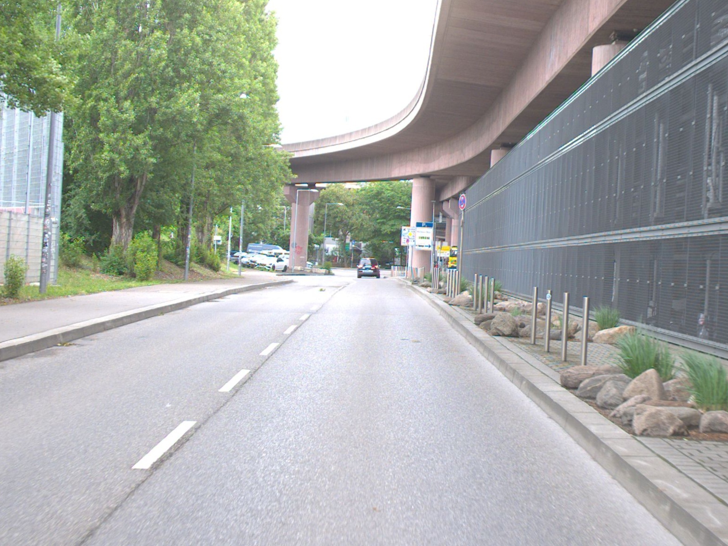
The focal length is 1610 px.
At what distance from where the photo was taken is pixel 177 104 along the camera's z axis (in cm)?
6186

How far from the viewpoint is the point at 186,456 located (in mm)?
12145

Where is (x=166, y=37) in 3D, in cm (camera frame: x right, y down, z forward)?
(-760, -898, 6197)

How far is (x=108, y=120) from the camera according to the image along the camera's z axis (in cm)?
6361

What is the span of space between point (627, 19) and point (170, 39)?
24348 millimetres

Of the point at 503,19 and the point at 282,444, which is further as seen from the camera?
the point at 503,19

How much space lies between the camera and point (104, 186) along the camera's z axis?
209 ft

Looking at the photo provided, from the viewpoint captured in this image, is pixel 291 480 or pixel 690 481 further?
pixel 291 480

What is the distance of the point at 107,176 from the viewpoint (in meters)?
64.5

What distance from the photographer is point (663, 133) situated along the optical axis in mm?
30550

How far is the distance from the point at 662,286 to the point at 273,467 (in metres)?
19.3

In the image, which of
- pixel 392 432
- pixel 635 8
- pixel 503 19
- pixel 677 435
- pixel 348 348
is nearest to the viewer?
pixel 677 435

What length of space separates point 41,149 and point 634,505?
49.6 m

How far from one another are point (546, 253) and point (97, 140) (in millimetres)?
18877

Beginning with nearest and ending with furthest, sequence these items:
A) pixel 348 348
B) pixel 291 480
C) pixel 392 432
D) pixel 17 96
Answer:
pixel 291 480 → pixel 392 432 → pixel 348 348 → pixel 17 96

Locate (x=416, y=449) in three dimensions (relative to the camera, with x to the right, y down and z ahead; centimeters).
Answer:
(41, 139, 1272)

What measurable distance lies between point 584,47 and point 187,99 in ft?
57.6

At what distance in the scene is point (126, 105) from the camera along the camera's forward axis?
61.3 metres

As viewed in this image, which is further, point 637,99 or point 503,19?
point 503,19

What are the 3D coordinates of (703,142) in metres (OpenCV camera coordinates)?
(5.54, -2.12, 26.17)

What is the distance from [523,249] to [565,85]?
788cm

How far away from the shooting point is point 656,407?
13.7 m

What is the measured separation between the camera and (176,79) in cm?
6173
